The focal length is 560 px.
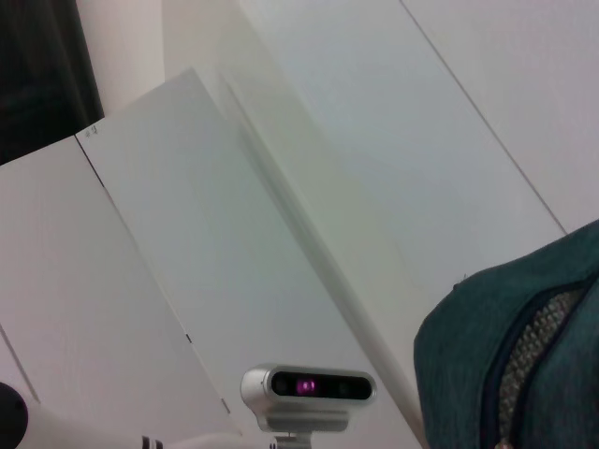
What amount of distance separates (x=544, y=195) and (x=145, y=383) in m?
1.033

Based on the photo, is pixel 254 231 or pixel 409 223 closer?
pixel 409 223

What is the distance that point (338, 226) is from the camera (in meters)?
1.187

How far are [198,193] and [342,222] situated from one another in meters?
0.460

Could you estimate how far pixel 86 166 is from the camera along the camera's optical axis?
148.3 centimetres

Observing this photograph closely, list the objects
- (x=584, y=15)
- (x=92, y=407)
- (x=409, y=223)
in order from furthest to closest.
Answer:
(x=92, y=407), (x=409, y=223), (x=584, y=15)

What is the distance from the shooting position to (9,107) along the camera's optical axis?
13.449 ft

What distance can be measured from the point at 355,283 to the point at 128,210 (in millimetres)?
617

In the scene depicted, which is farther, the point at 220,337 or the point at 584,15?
the point at 220,337

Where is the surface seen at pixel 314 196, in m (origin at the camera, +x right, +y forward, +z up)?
(0.020, 1.226, 0.065)

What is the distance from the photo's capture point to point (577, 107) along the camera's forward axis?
0.573 metres

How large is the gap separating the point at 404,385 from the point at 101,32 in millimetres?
2010

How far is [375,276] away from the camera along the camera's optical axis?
1142 millimetres

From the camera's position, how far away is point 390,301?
1132 mm

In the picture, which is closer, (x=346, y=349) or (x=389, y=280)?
(x=389, y=280)

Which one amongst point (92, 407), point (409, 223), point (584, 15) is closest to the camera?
point (584, 15)

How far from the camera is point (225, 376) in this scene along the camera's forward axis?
1344 mm

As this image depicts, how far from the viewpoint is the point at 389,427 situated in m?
1.289

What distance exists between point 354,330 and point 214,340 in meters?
0.336

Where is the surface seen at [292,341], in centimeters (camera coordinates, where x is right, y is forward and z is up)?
(-3.2, 135.1, -27.5)

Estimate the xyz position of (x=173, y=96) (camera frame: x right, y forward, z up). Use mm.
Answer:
(-355, 1529, 350)

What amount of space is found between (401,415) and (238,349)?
16.01 inches

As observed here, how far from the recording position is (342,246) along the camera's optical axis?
122.1 centimetres
